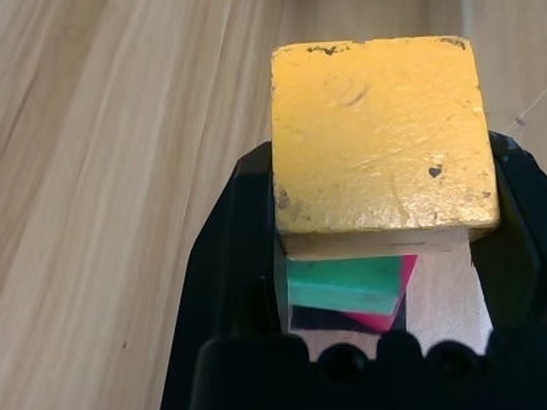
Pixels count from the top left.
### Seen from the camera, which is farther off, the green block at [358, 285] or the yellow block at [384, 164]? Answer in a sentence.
Comparing the green block at [358, 285] with the yellow block at [384, 164], the object at greater depth is the green block.

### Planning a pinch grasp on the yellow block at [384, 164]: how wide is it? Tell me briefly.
The yellow block at [384, 164] is roughly 0.043 meters across.

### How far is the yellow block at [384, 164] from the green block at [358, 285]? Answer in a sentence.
The yellow block at [384, 164] and the green block at [358, 285] are 0.069 meters apart.

